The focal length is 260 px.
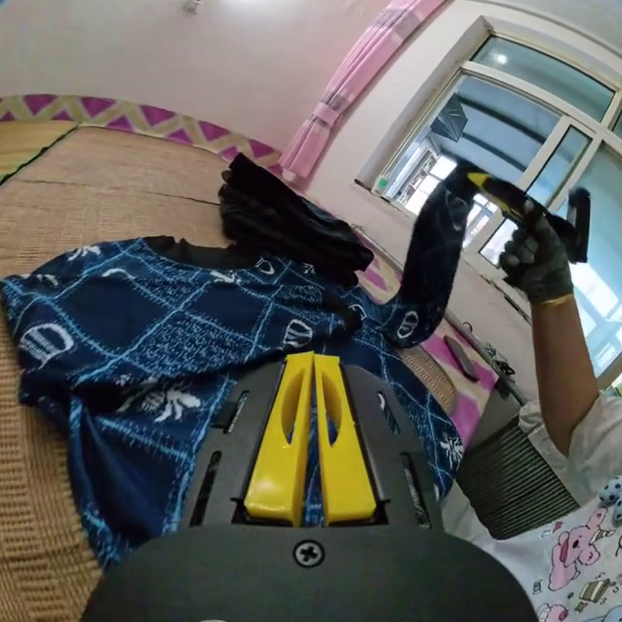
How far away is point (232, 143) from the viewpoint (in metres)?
1.818

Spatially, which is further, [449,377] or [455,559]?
[449,377]

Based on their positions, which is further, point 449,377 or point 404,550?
point 449,377

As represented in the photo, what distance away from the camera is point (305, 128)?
1.778 meters

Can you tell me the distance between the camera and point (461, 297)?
3.910 ft

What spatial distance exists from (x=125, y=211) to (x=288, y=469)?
47.3 cm

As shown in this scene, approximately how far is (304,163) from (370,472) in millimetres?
2206

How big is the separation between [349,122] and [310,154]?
0.397 meters

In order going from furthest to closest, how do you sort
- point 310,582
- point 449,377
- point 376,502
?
point 449,377, point 376,502, point 310,582

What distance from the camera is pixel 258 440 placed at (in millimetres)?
74

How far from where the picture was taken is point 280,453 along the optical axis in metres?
0.071

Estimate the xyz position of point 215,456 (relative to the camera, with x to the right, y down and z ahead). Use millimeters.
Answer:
(-30, 44, 70)

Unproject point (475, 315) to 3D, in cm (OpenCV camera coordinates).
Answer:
(80.2, -0.2, 113.7)

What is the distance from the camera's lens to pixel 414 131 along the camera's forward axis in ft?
5.118

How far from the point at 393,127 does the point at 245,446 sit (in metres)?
2.052

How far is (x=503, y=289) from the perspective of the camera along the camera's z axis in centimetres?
110.4

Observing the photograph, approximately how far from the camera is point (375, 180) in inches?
67.63

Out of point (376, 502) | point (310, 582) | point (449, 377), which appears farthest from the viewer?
point (449, 377)

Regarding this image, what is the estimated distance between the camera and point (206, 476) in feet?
0.205

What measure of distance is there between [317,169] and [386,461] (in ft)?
7.203

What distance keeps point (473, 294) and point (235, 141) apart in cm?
197.1

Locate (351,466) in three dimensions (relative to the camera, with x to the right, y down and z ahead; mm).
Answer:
(12, 44, 66)
